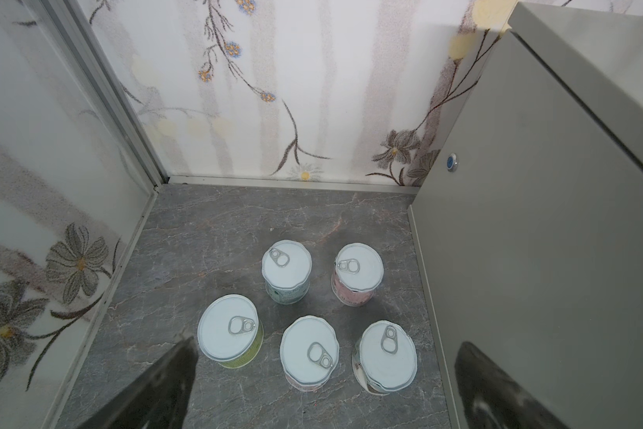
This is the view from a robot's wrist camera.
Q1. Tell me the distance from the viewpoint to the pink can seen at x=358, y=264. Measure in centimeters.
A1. 40.2

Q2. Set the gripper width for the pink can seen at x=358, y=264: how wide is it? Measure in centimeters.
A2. 7.0

